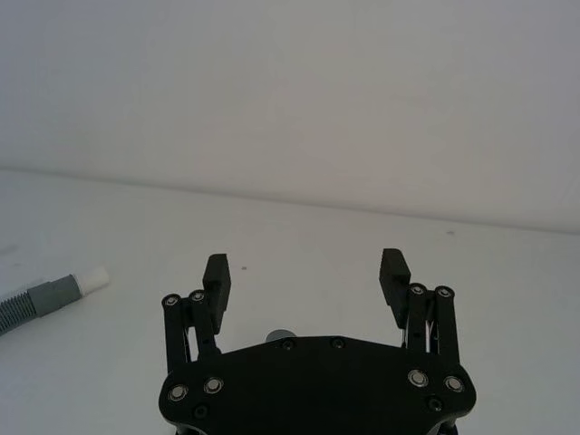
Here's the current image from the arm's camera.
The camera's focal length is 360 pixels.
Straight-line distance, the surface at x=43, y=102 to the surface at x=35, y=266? 25.9 centimeters
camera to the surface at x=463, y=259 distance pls 38.7 centimeters
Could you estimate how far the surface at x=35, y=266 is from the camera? 36.0 centimeters
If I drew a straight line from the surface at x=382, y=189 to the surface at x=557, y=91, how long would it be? 20.7 centimeters
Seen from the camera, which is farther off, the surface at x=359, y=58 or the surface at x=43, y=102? the surface at x=43, y=102
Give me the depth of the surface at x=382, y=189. 45.8 centimeters
